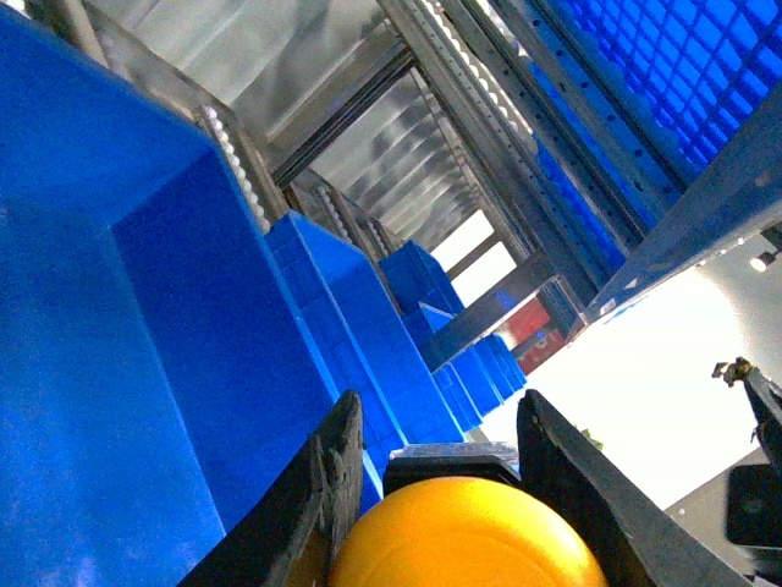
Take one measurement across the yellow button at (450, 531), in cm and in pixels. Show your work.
Physical size ≈ 3.2 cm
Endpoints: (352, 531), (574, 531)
Size in the image = 574 - 352 = 222 px
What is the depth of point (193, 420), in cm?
52.3
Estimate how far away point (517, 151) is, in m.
0.92
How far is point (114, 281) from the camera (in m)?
0.55
